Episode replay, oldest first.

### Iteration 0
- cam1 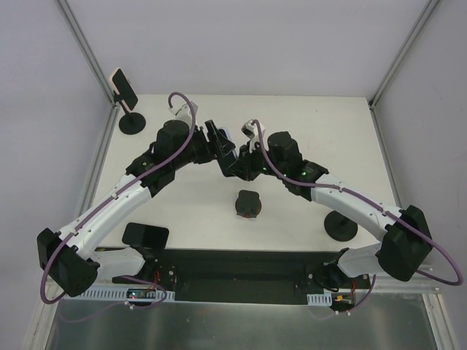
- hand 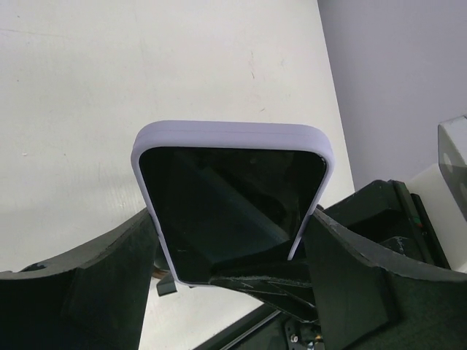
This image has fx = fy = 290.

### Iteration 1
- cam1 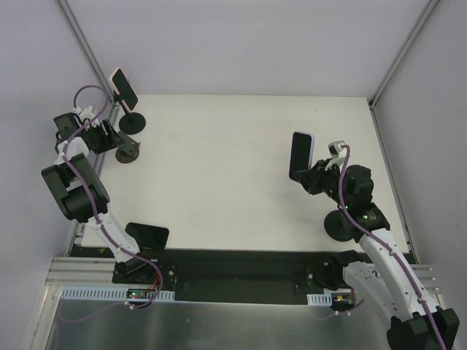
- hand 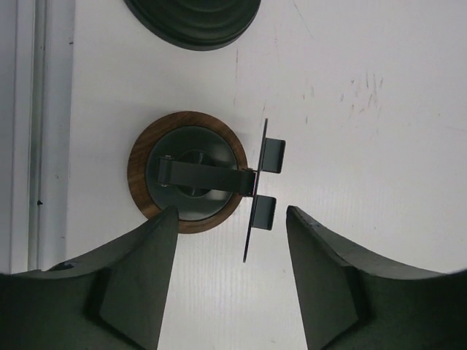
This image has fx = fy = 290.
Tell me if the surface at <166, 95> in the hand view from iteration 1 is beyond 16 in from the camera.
No
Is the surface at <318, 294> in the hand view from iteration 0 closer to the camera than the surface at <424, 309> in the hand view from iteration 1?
No
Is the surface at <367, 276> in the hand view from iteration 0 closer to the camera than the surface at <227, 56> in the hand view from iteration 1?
Yes
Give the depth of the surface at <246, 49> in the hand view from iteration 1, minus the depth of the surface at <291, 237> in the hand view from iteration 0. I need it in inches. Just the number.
3.5
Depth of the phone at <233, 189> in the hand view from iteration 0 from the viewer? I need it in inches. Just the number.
4.6
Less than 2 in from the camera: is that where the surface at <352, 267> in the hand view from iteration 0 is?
No
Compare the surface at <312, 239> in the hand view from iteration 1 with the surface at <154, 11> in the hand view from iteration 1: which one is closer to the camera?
surface at <312, 239> in the hand view from iteration 1
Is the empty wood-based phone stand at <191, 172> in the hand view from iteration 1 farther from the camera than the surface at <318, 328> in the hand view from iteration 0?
No
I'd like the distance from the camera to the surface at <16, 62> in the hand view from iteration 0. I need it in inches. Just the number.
12.3
